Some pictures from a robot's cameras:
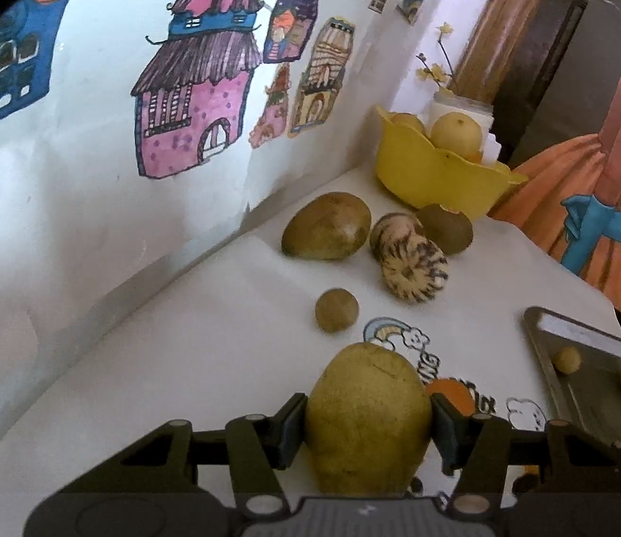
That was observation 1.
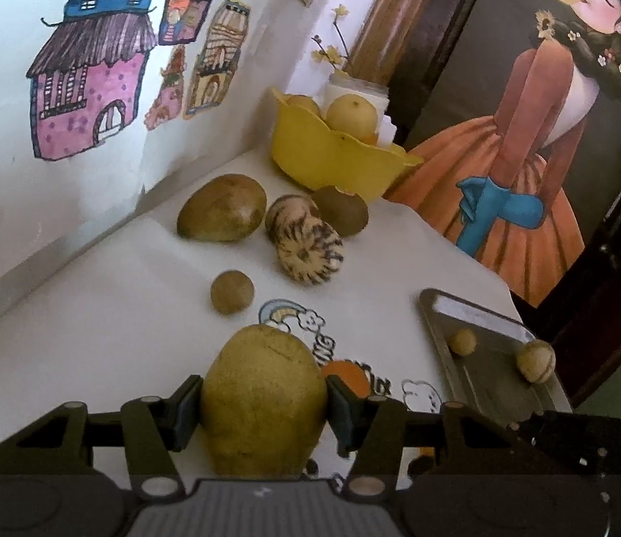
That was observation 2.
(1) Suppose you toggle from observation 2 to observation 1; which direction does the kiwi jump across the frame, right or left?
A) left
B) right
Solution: B
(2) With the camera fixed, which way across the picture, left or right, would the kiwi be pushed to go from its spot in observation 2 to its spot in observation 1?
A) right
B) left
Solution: A
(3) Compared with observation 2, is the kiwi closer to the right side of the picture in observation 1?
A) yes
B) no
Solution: A
